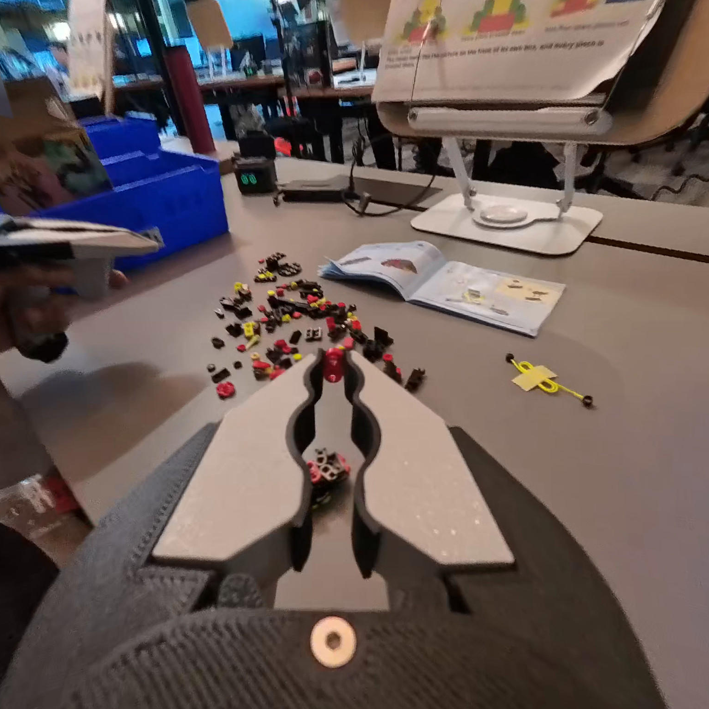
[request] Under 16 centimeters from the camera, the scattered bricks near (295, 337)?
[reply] no
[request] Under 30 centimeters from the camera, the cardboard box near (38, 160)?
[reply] no
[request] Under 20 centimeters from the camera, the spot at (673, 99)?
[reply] no
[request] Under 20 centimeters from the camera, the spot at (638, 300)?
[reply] no
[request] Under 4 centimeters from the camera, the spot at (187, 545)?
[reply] no
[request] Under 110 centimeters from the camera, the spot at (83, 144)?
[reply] yes
